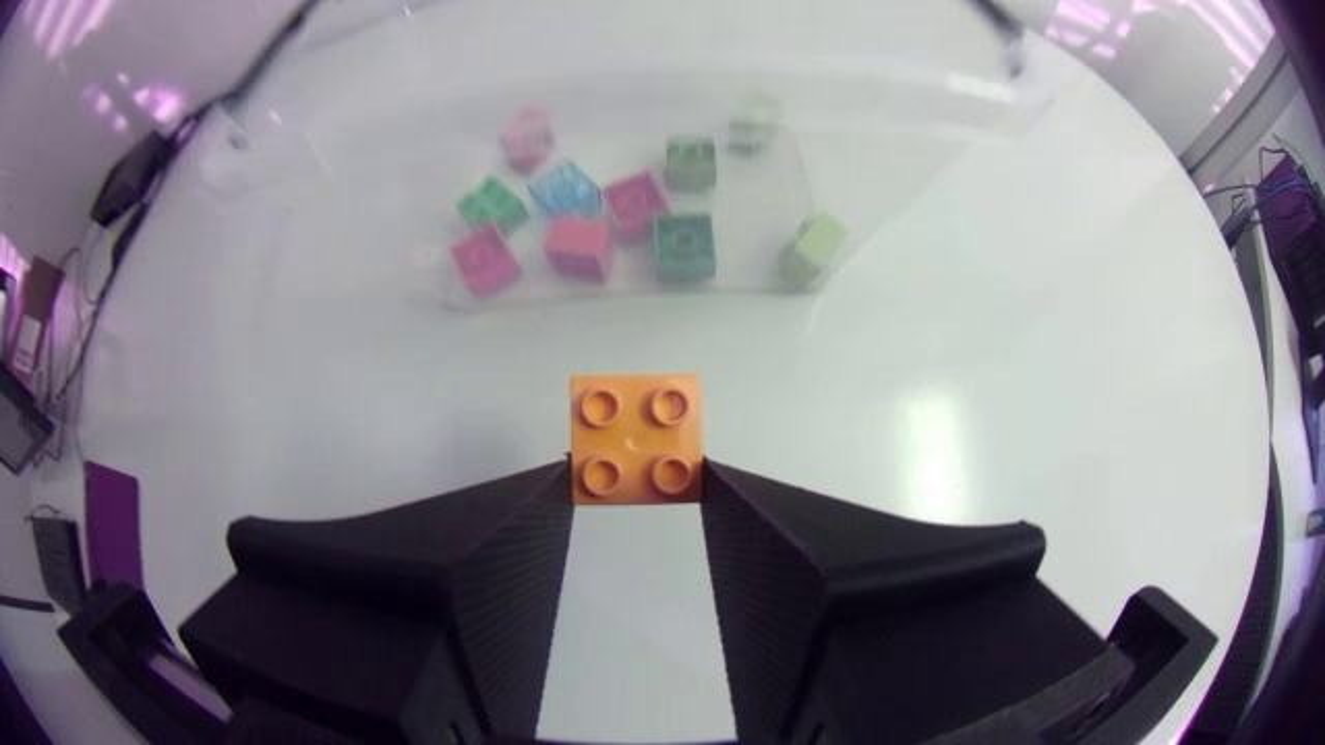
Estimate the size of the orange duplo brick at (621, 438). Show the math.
Actual size: about 2.9 cm
Edge pixels: (570, 438), (700, 438)
Apparent size = 700 - 570 = 130 px
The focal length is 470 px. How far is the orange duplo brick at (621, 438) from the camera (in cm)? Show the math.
Distance from the camera = focal length * actual size / apparent size = 470 * 2.9 / 130 = 10.5 cm
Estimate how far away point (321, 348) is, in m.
0.27
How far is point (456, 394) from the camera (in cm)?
25.0
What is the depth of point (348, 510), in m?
0.23
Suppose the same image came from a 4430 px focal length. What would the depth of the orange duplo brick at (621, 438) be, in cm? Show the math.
Distance from the camera = focal length * actual size / apparent size = 4430 * 2.9 / 130 = 98.8 cm
